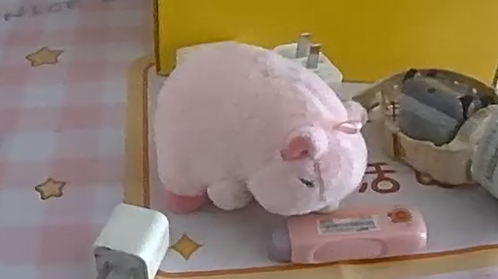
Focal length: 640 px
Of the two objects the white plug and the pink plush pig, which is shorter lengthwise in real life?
the white plug
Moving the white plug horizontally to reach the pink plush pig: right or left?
right
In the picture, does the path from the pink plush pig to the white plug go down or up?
down
